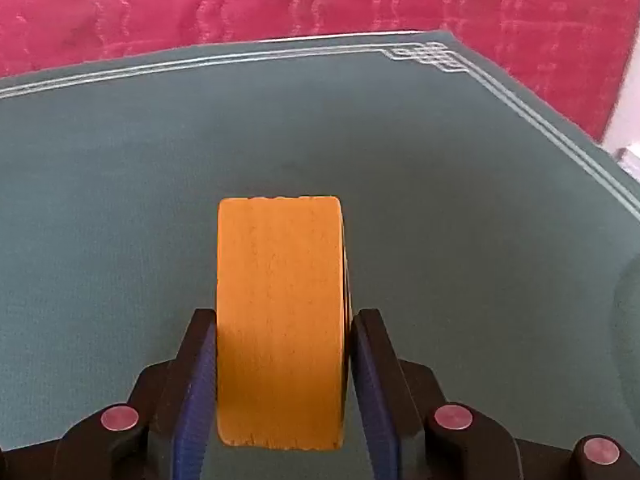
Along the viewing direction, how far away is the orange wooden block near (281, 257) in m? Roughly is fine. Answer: around 0.11 meters
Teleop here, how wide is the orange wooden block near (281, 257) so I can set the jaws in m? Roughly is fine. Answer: around 0.03 meters
